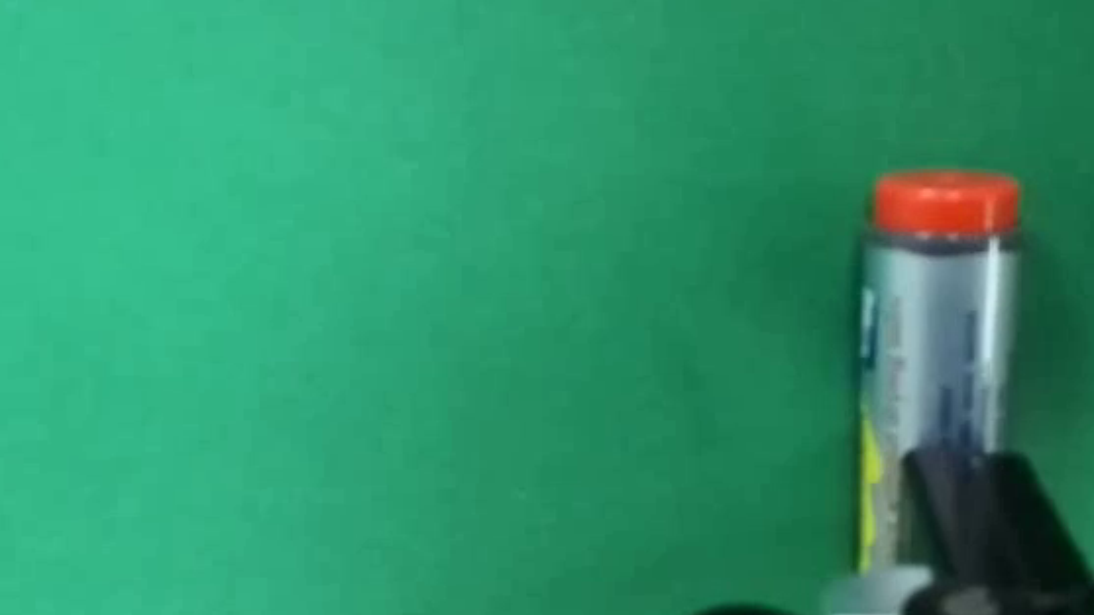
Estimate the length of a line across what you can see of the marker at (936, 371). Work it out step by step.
True size ≈ 1.8 cm
Endpoints: (860, 369), (1008, 373)
Size in pixels = √((1008 − 860)² + (373 − 369)²) = 148 px
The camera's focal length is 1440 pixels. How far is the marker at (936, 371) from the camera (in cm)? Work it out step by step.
Depth = focal length × true size ÷ size in pixels = 1440 × 1.8 ÷ 148 = 17.5 cm
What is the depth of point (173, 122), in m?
0.170
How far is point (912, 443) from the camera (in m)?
0.174
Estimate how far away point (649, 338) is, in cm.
18.1
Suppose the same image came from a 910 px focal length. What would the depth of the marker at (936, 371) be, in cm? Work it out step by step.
Depth = focal length × true size ÷ size in pixels = 910 × 1.8 ÷ 148 = 11.1 cm
